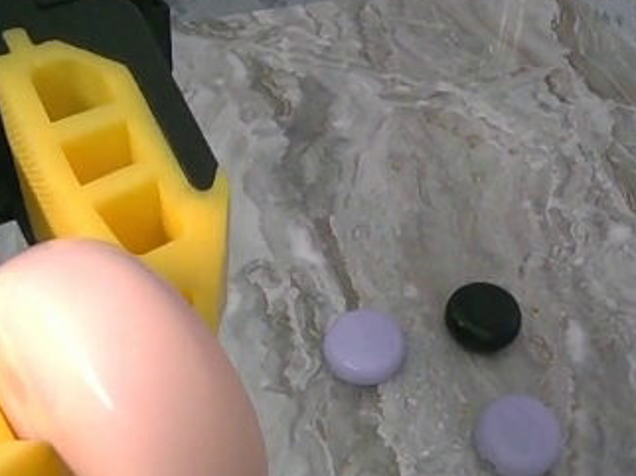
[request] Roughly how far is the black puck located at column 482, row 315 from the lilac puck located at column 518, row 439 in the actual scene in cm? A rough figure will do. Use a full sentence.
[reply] The black puck located at column 482, row 315 and the lilac puck located at column 518, row 439 sit about 9 cm from each other.
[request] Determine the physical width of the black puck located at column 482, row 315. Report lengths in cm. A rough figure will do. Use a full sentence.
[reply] The black puck located at column 482, row 315 has a width of 5 cm.
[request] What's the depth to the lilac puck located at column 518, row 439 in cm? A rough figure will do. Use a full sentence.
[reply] Measured from the camera, the lilac puck located at column 518, row 439 is 43 cm away.
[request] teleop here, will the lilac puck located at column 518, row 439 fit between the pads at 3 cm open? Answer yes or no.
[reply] no
